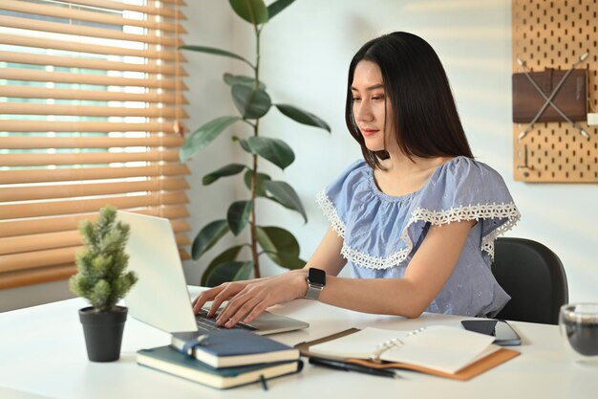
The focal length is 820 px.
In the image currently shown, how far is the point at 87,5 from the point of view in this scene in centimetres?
318

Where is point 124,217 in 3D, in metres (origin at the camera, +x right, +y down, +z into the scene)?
(-0.29, 0.03, 1.37)

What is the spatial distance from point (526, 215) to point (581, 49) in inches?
25.8

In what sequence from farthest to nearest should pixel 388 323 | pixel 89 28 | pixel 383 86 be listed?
pixel 89 28
pixel 383 86
pixel 388 323

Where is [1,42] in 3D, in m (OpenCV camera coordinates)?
(-1.03, -0.54, 2.83)

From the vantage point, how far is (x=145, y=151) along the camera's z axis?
11.4ft

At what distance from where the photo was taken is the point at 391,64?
2023 mm

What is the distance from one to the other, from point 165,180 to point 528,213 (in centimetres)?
152

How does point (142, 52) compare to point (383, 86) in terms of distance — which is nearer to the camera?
point (383, 86)

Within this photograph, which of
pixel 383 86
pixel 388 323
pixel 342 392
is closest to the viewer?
pixel 342 392

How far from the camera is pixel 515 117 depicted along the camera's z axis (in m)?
3.13

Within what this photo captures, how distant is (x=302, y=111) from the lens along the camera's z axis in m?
3.40

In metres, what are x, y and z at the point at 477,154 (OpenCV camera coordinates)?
(0.72, -0.18, 3.28)

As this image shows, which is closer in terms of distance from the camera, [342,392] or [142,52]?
[342,392]

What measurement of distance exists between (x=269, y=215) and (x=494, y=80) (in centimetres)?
127

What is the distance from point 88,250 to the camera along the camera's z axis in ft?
4.24

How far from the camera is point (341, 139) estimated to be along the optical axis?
11.9 feet

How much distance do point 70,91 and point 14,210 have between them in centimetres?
51

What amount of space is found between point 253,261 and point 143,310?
6.84 feet

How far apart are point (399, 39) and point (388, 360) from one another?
1.04m

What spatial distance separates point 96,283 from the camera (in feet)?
4.22

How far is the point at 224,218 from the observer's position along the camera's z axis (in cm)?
388

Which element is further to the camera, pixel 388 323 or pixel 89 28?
pixel 89 28
